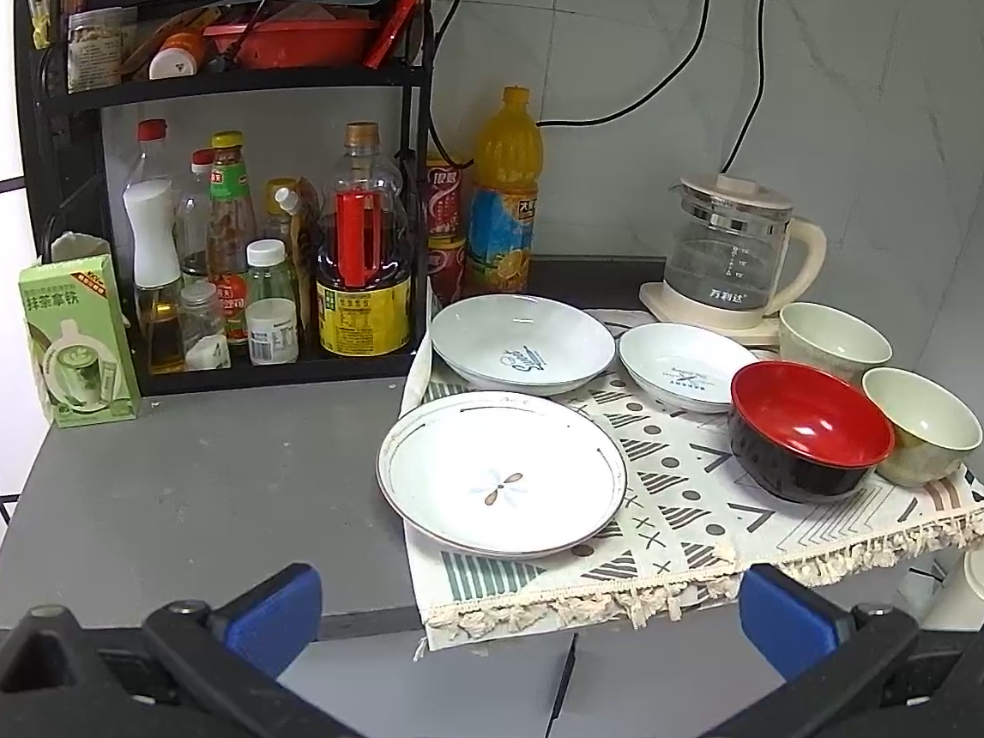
Planning a pinch grasp: is the orange juice bottle narrower than the 0.047 m finger gap?
A) No
B) Yes
Answer: A
What's the camera's distance to the patterned cloth?
A) 0.090 m
B) 0.290 m
C) 0.162 m
D) 0.521 m
Answer: D
Is the green box nearer the camera than the orange juice bottle, or is it the reverse?
A) the green box
B) the orange juice bottle
Answer: A
